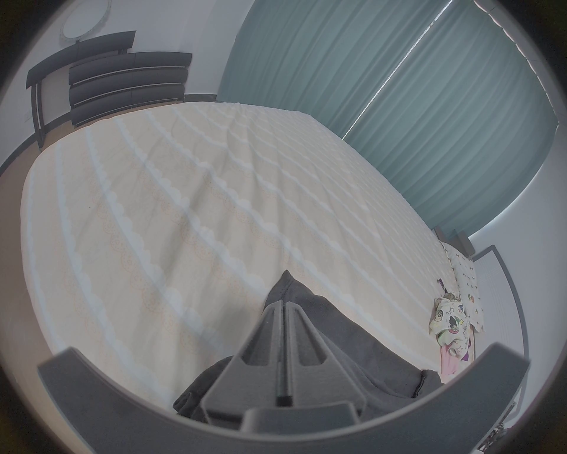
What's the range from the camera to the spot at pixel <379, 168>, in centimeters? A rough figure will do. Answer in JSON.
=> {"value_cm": 122}
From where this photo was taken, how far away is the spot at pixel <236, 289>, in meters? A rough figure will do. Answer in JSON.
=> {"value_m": 0.16}
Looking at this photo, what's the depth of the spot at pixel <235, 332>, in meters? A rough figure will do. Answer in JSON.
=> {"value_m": 0.14}
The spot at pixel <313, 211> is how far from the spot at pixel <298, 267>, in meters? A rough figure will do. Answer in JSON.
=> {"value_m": 0.13}
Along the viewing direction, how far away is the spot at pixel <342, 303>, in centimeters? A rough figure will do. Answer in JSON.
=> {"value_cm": 21}
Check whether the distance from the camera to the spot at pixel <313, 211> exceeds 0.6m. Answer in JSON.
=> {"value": false}
